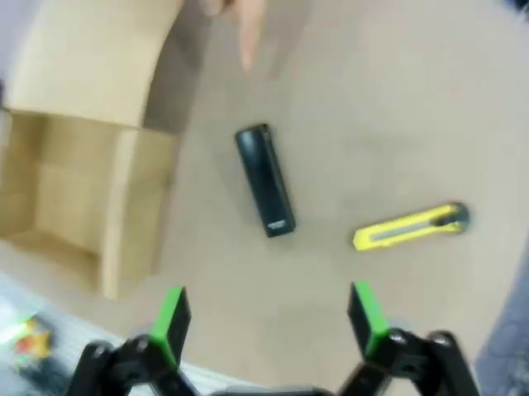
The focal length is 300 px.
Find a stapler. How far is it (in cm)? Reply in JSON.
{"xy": [266, 181], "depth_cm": 28.3}
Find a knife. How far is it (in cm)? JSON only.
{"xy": [412, 228], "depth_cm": 31.0}
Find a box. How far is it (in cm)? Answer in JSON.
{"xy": [133, 206], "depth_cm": 28.1}
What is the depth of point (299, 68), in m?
0.306
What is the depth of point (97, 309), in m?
0.380
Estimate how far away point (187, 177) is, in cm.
33.9
